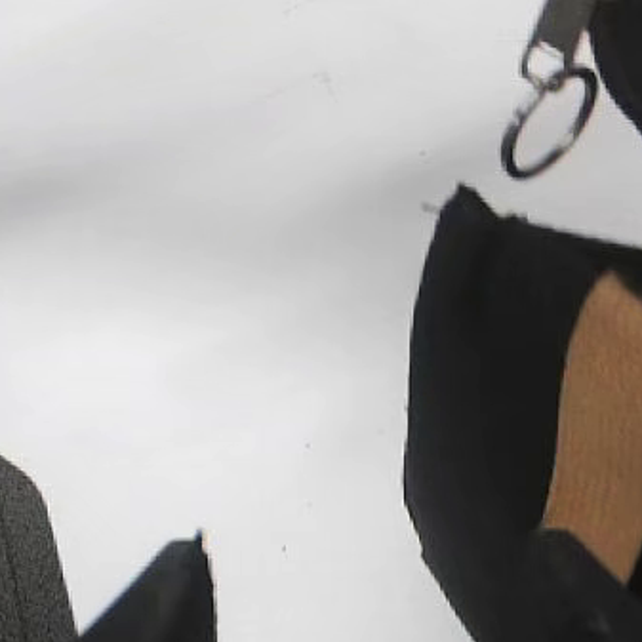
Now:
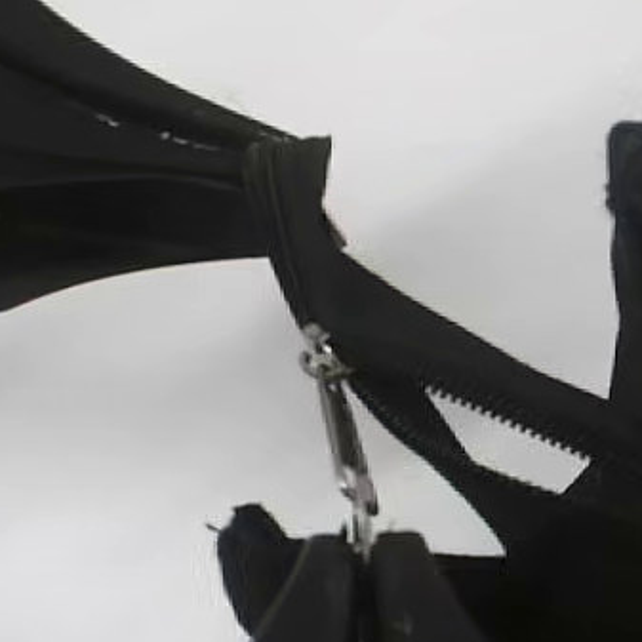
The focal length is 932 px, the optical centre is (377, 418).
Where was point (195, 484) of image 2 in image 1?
[273, 306]
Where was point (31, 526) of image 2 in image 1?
[110, 323]
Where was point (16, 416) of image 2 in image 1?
[103, 225]
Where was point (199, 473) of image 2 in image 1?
[277, 296]
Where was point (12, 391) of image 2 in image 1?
[101, 202]
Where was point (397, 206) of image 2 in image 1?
[491, 89]
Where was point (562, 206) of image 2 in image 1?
out of view
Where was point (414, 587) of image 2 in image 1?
on the gripper
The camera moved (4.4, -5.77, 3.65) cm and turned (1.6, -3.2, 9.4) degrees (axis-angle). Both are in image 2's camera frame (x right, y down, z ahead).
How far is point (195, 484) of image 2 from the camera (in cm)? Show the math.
Match in image 1: (273, 306)
Lens distortion: small
With the camera's turn undone = (273, 306) rotated by (-1.6, 3.2, -9.4) degrees = (311, 347)
Shift in y = 347 − 484 = -137 px
Pixels from centre = 347 − 418 = -71 px
Depth = (focal length × move down − pixels from centre × move ahead) ÷ shift = (932 × (-5.77) − (-71) × 3.65) ÷ (-137) = (-5377.64 − (-259.15)) ÷ (-137) = -5118.49 ÷ (-137) = 37.4 cm
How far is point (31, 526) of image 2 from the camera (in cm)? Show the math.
Match in image 1: (110, 323)
Lens distortion: small
With the camera's turn undone = (110, 323) rotated by (-1.6, 3.2, -9.4) degrees = (156, 390)
Shift in y = 390 − 526 = -136 px
Pixels from centre = 390 − 418 = -28 px
Depth = (focal length × move down − pixels from centre × move ahead) ÷ shift = (932 × (-5.77) − (-28) × 3.65) ÷ (-136) = (-5377.64 − (-102.2)) ÷ (-136) = -5275.44 ÷ (-136) = 38.8 cm
